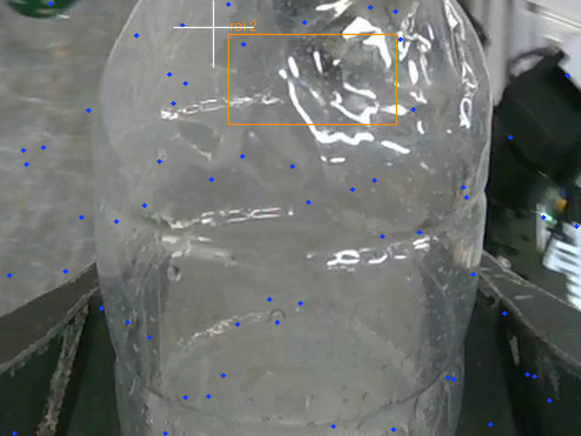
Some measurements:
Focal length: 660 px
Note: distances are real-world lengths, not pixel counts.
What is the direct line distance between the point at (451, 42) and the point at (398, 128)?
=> Close to 17 millimeters.
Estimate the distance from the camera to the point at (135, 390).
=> About 88 millimeters.
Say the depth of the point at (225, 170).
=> Around 75 millimeters.
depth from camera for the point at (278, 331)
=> It's roughly 79 millimeters from the lens.
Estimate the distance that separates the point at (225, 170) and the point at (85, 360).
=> About 38 millimeters, straight-line.
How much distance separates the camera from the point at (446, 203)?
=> 80 millimeters from the camera.
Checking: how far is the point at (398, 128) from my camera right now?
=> It's roughly 75 millimeters from the lens.
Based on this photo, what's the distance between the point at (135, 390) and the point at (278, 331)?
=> Roughly 23 millimeters in a straight line.
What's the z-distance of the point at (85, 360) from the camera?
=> 94 millimeters or so.
